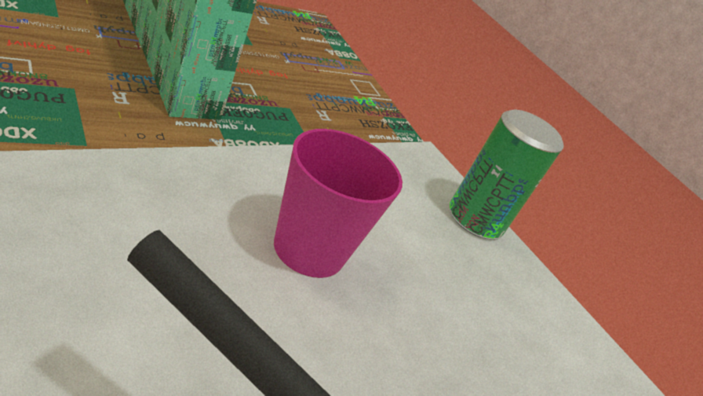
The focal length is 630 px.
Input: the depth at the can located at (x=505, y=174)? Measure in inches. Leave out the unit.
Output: 23.8
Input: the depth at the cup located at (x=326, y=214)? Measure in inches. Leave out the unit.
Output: 18.3
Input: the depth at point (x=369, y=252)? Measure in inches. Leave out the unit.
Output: 22.4
